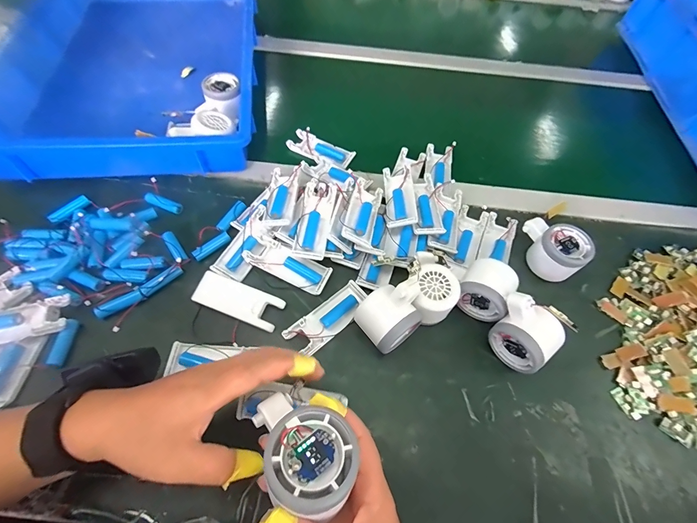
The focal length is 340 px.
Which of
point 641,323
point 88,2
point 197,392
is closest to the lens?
point 197,392

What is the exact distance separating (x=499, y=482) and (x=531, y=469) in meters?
0.034

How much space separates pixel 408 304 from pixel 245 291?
190 millimetres

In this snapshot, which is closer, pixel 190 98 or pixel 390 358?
pixel 390 358

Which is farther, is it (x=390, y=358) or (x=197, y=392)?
(x=390, y=358)

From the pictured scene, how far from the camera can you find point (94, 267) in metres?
0.407

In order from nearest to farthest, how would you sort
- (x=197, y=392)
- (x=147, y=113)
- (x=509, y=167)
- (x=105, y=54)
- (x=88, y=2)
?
(x=197, y=392) < (x=147, y=113) < (x=105, y=54) < (x=88, y=2) < (x=509, y=167)

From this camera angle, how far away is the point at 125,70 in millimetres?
604

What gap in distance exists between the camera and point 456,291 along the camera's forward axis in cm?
37.0

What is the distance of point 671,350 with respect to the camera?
1.253 ft

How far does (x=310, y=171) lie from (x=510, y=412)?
394mm

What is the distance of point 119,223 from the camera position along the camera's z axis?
43.1 centimetres

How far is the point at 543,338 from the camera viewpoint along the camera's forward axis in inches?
13.95

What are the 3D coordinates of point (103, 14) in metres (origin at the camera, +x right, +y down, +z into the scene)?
(-0.476, -0.480, 0.653)

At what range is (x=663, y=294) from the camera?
419mm

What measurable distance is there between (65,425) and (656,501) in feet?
1.650

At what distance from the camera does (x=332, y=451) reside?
8.47 inches

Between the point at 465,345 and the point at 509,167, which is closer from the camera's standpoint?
the point at 465,345

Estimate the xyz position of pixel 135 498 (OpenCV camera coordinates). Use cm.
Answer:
(-19.5, 21.7, 30.9)

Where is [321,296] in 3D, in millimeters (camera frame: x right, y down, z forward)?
(-33, 42, 411)

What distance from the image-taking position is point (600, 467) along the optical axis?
1.098ft

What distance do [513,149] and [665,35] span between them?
308 millimetres

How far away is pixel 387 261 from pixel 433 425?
184 mm
